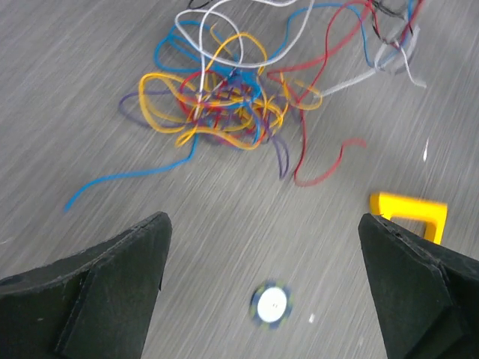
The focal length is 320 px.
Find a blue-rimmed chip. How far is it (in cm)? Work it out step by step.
Location: (270, 304)
Edge pixels: (265, 327), (277, 282)
Size in pixels = sqrt((277 - 265)^2 + (327 - 282)^2) = 47 px
Physical size: about 4.0 cm
Distance from the camera = focal length * physical size / size in pixels = 320 * 4.0 / 47 = 27.2 cm
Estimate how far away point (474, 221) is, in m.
0.403
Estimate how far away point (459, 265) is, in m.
0.084
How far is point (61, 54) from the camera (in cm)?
25.3
